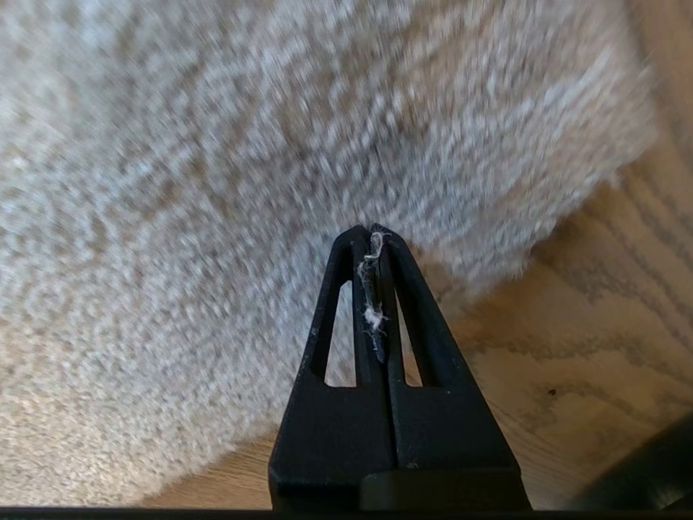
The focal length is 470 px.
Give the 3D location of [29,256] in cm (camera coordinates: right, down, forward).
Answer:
(-9.0, -0.1, 12.7)

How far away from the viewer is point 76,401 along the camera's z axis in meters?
0.169

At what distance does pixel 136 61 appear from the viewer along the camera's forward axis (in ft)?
0.339

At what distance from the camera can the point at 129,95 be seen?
0.107 metres

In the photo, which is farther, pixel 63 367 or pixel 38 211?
pixel 63 367

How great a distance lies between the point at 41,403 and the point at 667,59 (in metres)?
0.244

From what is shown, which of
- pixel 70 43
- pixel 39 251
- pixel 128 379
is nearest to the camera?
pixel 70 43

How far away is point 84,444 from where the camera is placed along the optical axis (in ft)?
0.617

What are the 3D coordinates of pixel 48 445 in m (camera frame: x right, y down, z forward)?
(-0.123, 0.076, 0.184)

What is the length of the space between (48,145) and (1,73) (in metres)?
0.018

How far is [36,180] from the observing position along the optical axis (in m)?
0.114

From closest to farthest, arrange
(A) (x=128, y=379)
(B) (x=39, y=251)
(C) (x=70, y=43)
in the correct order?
(C) (x=70, y=43) < (B) (x=39, y=251) < (A) (x=128, y=379)

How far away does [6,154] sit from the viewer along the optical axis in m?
0.109

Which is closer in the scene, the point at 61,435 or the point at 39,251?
the point at 39,251

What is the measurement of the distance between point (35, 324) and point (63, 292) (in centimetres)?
1.7

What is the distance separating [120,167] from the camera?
117 mm

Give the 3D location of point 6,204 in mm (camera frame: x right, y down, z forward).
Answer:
(-88, -14, 116)

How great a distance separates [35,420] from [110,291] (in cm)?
7.7

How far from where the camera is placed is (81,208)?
4.80 inches

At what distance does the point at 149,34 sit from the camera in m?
0.101

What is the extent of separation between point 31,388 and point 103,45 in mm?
126
